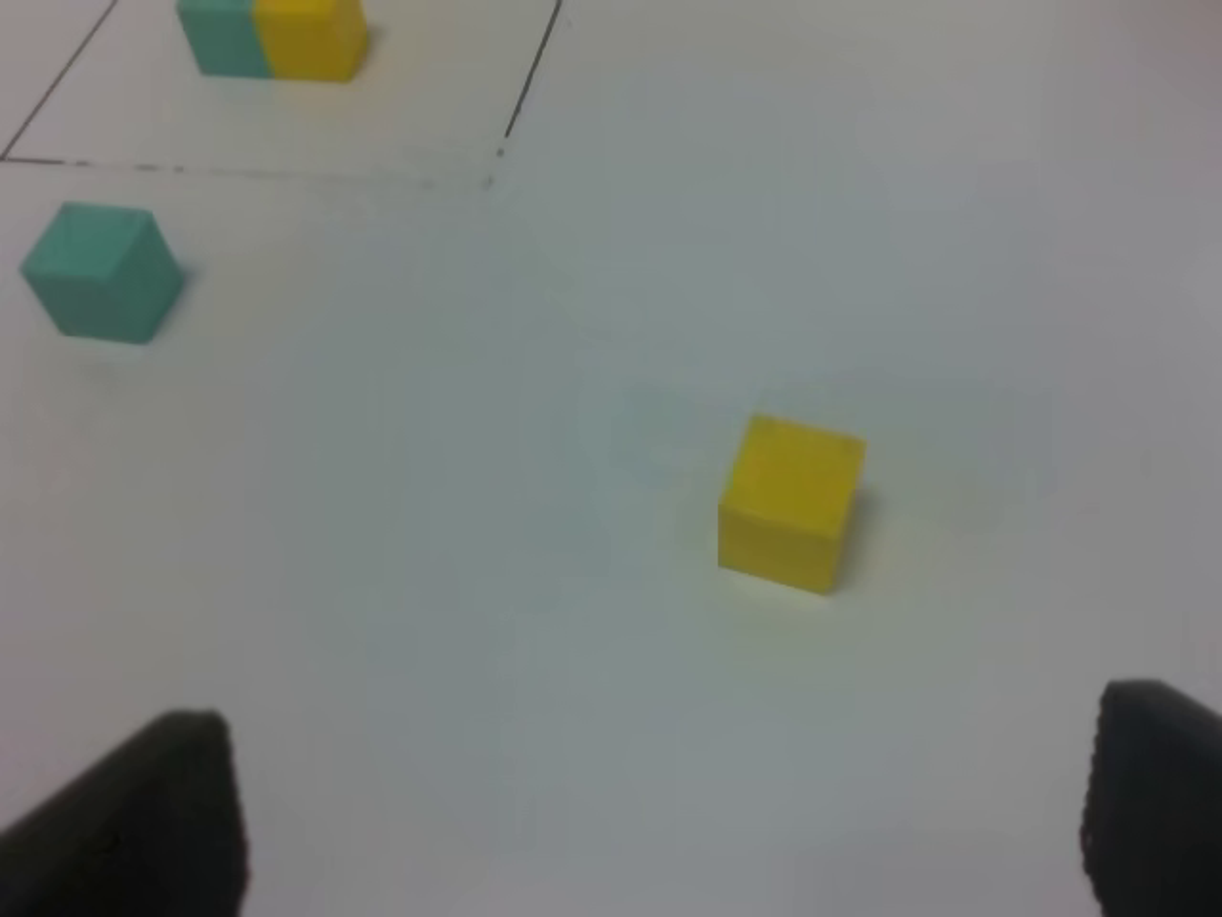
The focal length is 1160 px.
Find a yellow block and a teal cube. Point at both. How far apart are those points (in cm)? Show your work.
Yellow block: pixel (316, 39), depth ≈ 56.1 cm
Teal cube: pixel (104, 276), depth ≈ 45.4 cm
Gap in the image plane ≈ 14.1 cm
Depth gap = 56.1 - 45.4 = 10.7 cm
Total distance = √(gap in the image plane² + depth gap²) = √(14.1² + 10.7²) = 17.7 cm
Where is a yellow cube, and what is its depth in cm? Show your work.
Position in the image: (787, 501)
Edge pixels: (768, 580), (805, 426)
Size in pixels = √((805 - 768)² + (580 - 426)²) = 158 px
Physical size ≈ 5.3 cm
Depth = focal length × physical size / size in pixels = 1160 × 5.3 / 158 = 38.9 cm
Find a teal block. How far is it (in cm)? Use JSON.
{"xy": [218, 46], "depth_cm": 57.5}
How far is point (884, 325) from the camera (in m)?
0.46
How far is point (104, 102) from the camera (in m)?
0.58
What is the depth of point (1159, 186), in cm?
50.6
